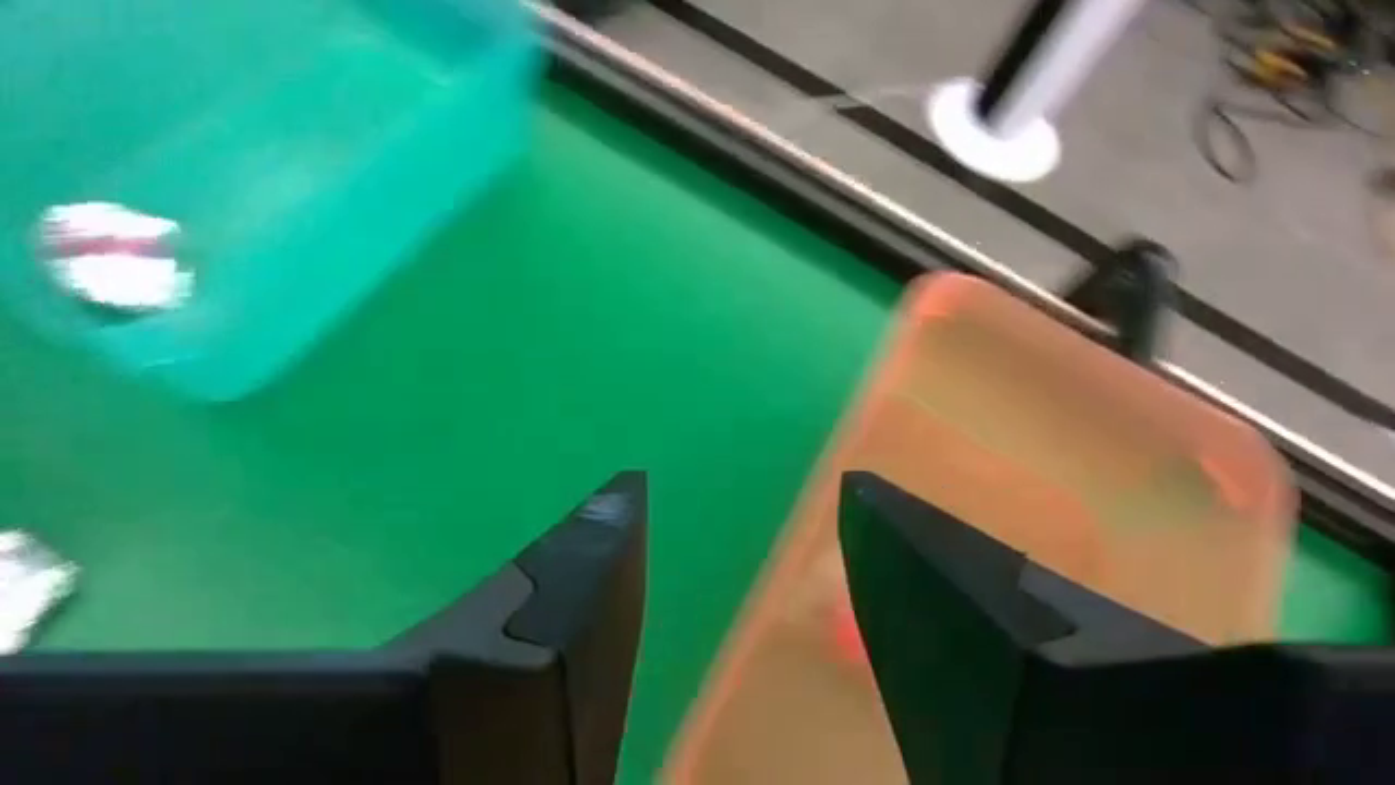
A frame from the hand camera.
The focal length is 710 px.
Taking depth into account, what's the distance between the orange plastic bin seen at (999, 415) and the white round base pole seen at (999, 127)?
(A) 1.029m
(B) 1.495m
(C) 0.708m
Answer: (B) 1.495m
